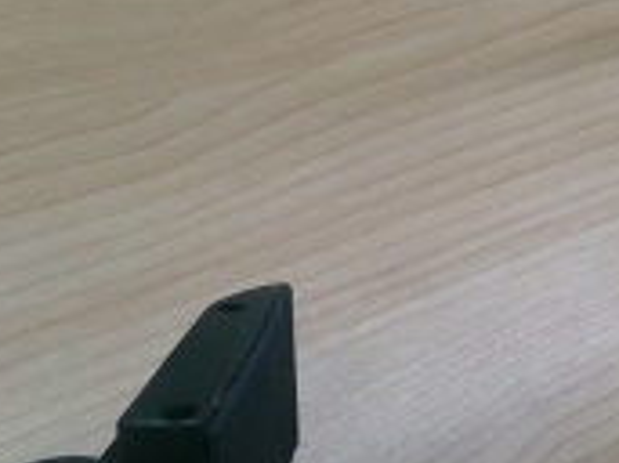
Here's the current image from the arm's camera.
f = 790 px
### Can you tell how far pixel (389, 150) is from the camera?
18.6 centimeters

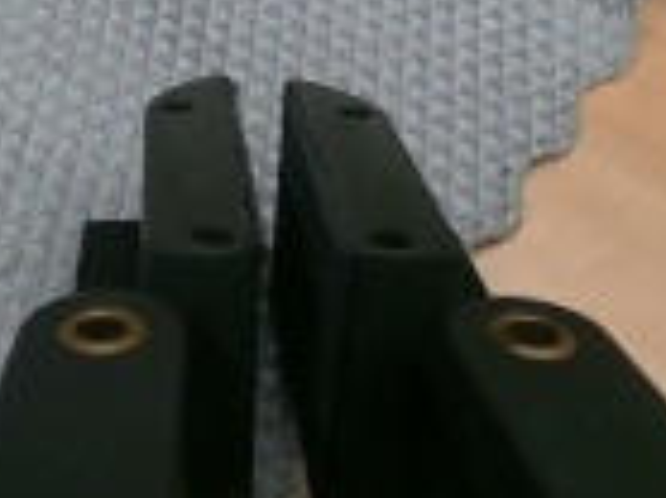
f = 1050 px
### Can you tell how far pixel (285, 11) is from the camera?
11.0 centimeters

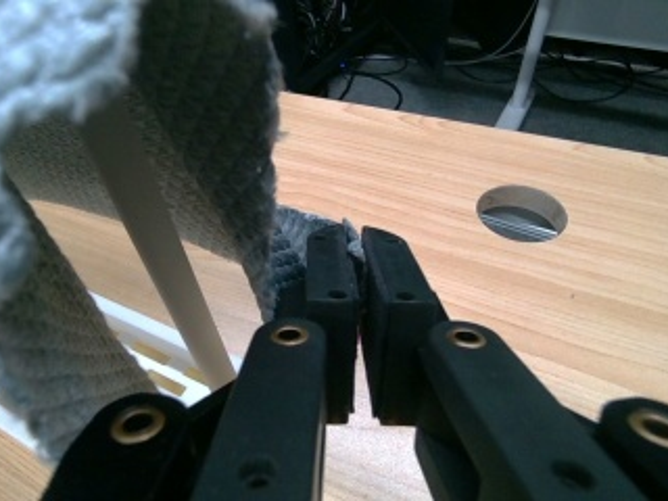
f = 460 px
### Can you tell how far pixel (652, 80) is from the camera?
154.6 centimeters

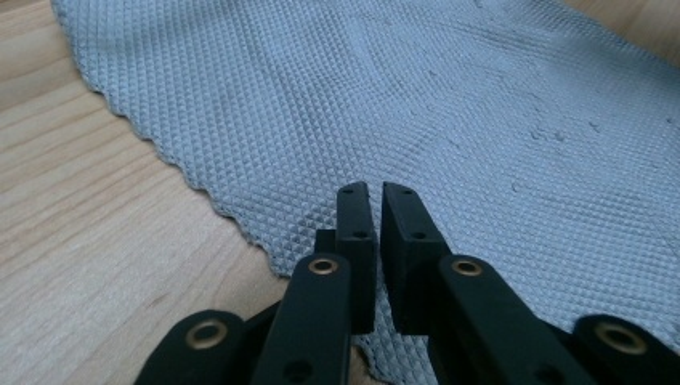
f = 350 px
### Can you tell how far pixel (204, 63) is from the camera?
13.7 centimeters

